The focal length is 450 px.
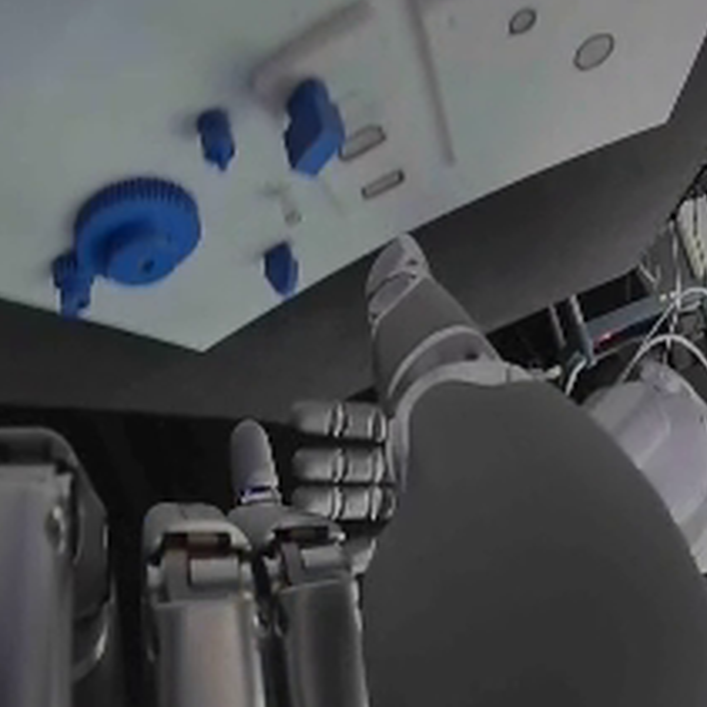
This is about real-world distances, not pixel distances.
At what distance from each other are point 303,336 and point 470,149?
23.5cm

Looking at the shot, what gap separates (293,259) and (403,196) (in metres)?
0.074

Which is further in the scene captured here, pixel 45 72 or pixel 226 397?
pixel 226 397

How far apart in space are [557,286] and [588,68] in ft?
1.278

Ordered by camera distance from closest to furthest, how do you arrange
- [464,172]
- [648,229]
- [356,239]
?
[464,172] → [356,239] → [648,229]

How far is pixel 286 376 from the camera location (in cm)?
51.5

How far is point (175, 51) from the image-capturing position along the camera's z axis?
5.61 inches

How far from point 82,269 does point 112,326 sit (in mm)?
96

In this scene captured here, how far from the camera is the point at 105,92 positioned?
143 millimetres

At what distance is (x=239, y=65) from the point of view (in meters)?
0.159

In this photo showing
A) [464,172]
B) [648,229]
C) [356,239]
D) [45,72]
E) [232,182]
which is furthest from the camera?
[648,229]

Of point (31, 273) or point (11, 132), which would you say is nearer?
point (11, 132)

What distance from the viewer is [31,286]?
0.673ft

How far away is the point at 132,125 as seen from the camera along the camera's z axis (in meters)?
0.161

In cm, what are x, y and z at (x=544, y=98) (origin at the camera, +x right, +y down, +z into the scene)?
(9.8, -11.1, 21.6)

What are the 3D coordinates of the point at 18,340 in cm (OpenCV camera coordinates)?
(-21.3, -1.6, 24.5)

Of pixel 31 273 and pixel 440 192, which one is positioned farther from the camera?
pixel 440 192

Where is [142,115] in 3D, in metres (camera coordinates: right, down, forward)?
(-0.081, -0.076, 0.160)

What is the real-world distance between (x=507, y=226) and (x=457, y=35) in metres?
0.220

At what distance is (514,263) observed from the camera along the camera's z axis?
1.461ft

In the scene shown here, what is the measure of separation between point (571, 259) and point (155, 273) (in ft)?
1.434

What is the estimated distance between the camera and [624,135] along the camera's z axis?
0.268 metres

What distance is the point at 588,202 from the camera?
14.35 inches
